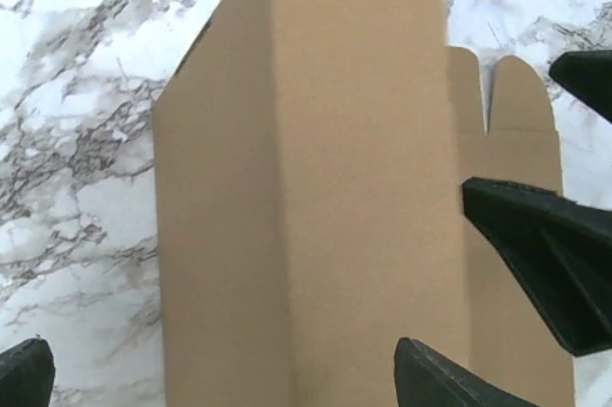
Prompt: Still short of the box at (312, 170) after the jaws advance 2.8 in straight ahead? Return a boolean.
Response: false

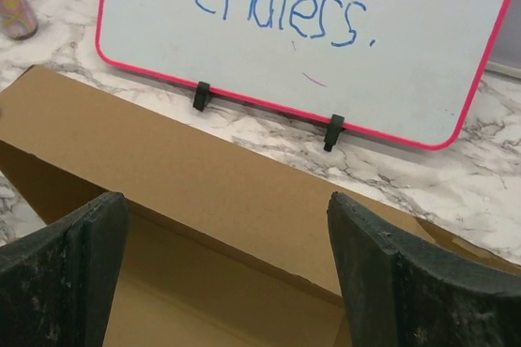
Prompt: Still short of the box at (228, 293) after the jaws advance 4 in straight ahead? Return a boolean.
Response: false

